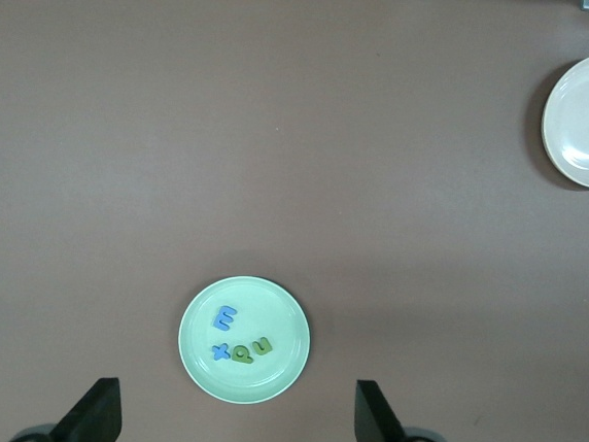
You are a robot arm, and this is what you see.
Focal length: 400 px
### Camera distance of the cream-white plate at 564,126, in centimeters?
59.6 centimeters

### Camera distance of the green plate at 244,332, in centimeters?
62.7 centimeters

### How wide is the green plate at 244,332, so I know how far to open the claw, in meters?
0.198 meters

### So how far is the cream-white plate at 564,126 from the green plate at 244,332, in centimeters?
57.8 centimeters

